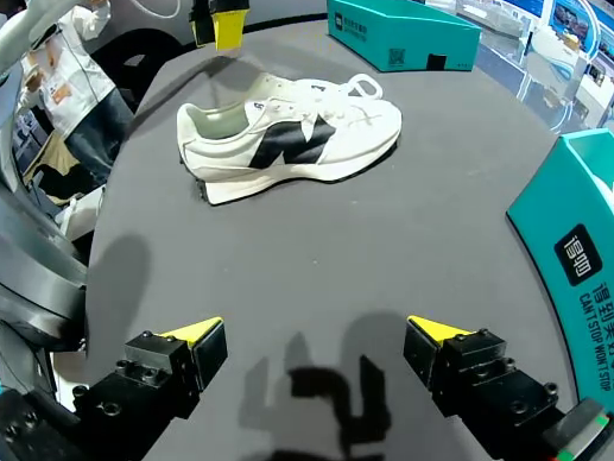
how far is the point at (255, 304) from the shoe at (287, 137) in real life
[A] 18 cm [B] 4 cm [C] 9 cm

A

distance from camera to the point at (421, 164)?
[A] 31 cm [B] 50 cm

A

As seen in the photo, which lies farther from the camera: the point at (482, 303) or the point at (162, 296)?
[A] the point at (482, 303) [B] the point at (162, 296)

B

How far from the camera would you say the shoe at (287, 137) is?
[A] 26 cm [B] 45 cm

A

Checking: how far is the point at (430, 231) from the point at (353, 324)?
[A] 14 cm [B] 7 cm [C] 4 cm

A

